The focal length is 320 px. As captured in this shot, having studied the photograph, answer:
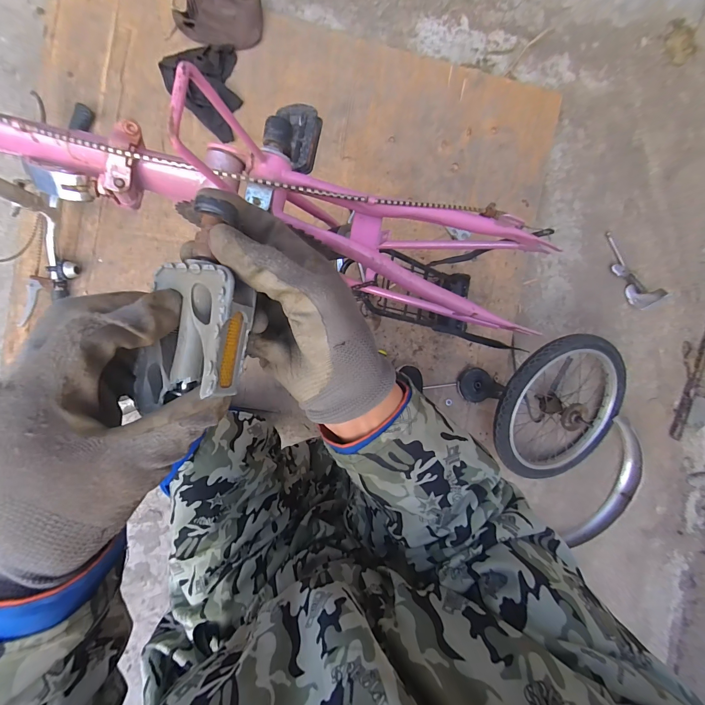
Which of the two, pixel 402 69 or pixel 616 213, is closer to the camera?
pixel 402 69

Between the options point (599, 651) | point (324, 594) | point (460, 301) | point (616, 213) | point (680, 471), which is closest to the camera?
point (599, 651)

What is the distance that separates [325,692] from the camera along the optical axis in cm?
19.1

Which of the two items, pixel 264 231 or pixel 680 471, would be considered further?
pixel 680 471

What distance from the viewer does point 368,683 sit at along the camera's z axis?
17.7 centimetres

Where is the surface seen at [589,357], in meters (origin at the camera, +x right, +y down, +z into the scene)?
(0.655, 0.014, 0.878)

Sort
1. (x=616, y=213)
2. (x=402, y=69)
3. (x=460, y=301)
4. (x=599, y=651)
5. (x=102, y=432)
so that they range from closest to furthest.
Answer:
(x=102, y=432)
(x=599, y=651)
(x=460, y=301)
(x=402, y=69)
(x=616, y=213)

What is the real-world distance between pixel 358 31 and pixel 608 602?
186.1 cm

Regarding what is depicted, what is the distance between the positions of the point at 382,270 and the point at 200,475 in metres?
0.34

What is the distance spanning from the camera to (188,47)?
778 millimetres

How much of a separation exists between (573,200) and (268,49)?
2.983ft

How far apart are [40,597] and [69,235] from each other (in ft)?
2.96

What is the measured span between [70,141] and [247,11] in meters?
0.75

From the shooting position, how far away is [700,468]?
109.7cm

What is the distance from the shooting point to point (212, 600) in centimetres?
40.0

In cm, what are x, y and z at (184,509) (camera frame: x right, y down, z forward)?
(-20.8, 19.4, 39.3)

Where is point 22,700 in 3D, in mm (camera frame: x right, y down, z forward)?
(-175, 184, 168)

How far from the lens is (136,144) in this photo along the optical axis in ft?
1.00

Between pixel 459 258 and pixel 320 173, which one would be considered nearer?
pixel 459 258

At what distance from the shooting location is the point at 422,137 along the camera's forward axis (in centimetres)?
85.6

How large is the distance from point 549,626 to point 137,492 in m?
0.29

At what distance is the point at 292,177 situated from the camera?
327 millimetres

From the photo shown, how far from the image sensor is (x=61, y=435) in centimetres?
14.7
